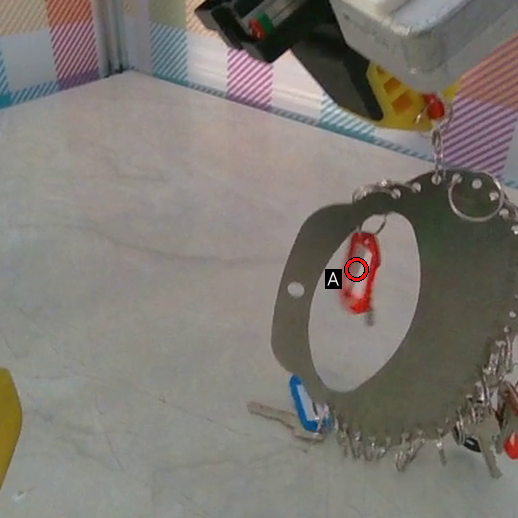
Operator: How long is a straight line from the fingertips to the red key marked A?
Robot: 7.8 inches.
